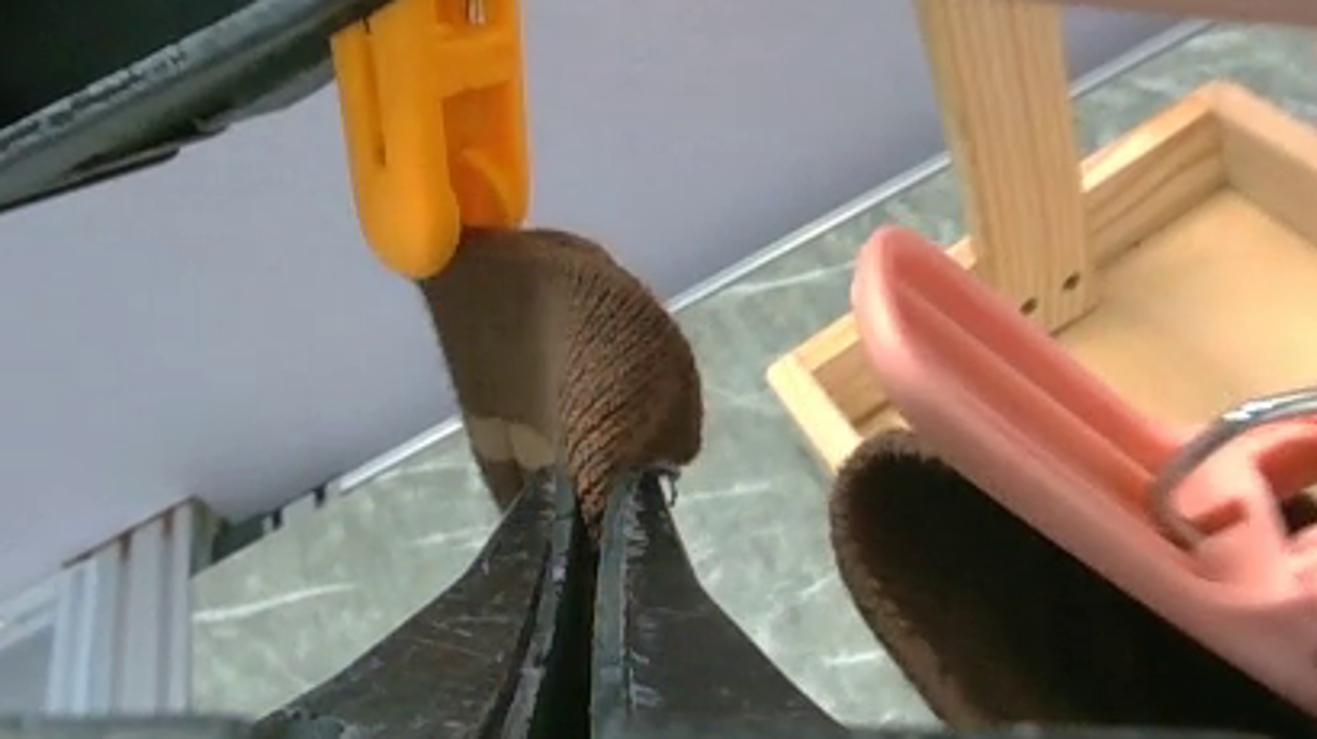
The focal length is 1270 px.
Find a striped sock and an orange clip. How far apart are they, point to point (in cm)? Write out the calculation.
Striped sock: pixel (570, 383), depth ≈ 15.0 cm
Orange clip: pixel (432, 107), depth ≈ 14.3 cm
Offset across the image ≈ 3.5 cm
Depth offset = 15.0 - 14.3 = 0.7 cm
Straight-line distance = √(offset across the image² + depth offset²) = √(3.5² + 0.7²) = 3.6 cm
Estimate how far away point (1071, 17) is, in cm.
66.6
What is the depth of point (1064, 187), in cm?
51.2
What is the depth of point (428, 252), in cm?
15.1
